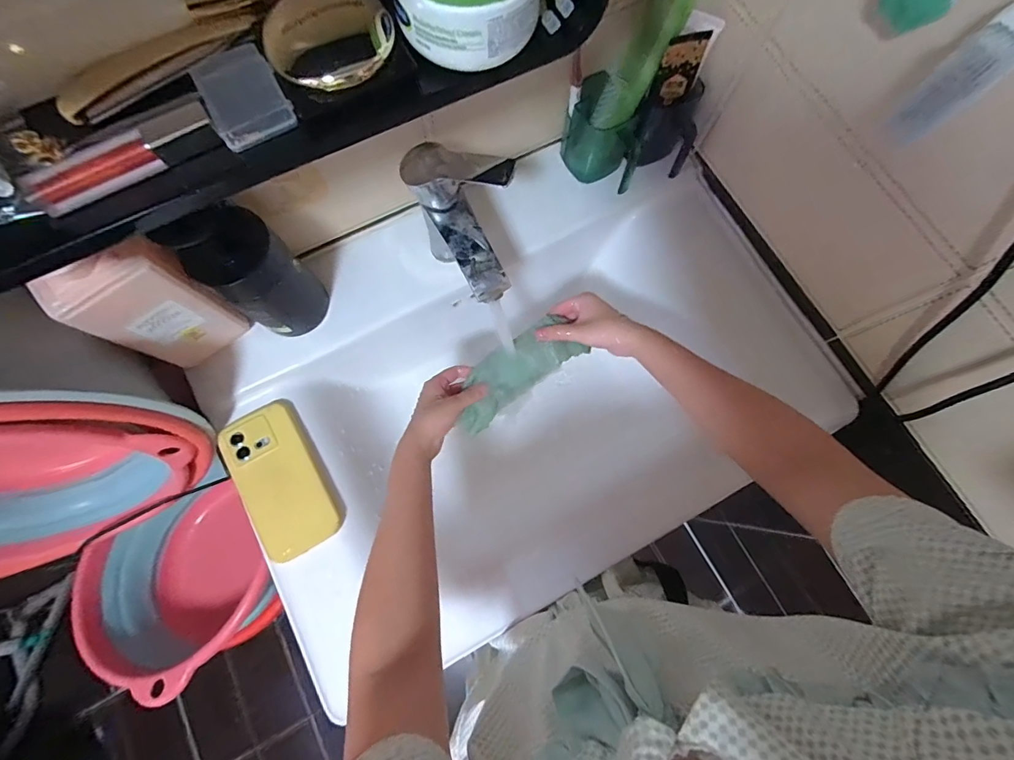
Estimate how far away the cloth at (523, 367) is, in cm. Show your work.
Opposite edges: (460, 428), (577, 342)
True size ~ 17.7 cm
Size in the image = sqrt((577 - 460)**2 + (428 - 342)**2) = 145 px
Focal length ~ 430 px
Depth = focal length * true size / size in the image = 430 * 17.7 / 145 = 52.5 cm
